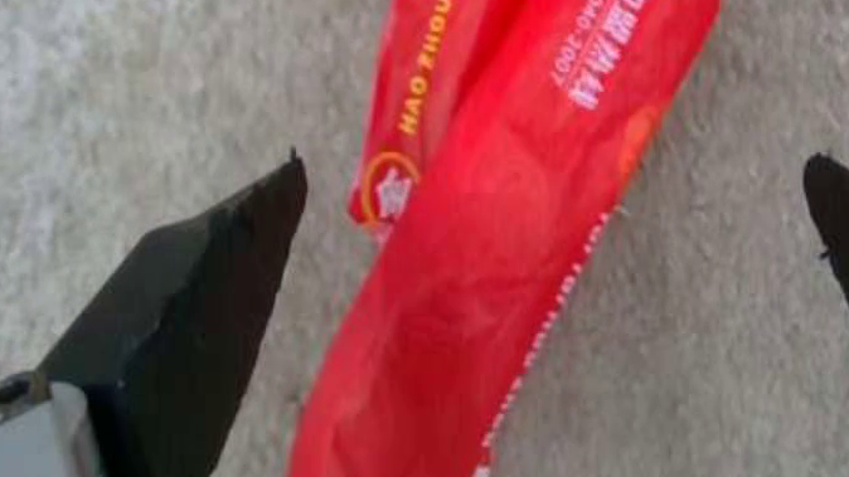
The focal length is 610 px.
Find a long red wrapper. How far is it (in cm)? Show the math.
Pixel: (508, 233)
Edge pixels: (437, 147), (605, 225)
Size in the image = √((605 - 437)² + (225 - 147)²) = 185 px
True size ≈ 4.6 cm
Depth = focal length · true size / size in the image = 610 · 4.6 / 185 = 15.2 cm
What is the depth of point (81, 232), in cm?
20.8
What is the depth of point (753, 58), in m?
0.186
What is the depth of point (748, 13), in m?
0.188
